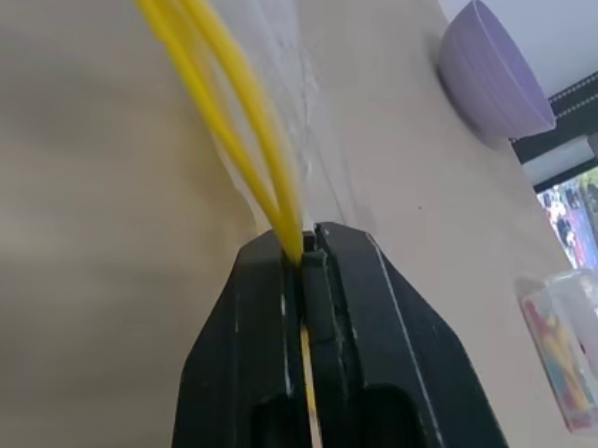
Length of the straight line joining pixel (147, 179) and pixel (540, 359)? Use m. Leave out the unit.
0.331
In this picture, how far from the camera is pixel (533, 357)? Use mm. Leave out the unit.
386
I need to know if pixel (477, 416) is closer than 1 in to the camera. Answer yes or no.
no
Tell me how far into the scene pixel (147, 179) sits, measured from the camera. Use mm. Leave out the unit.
158
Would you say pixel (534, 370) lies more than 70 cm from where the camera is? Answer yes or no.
no
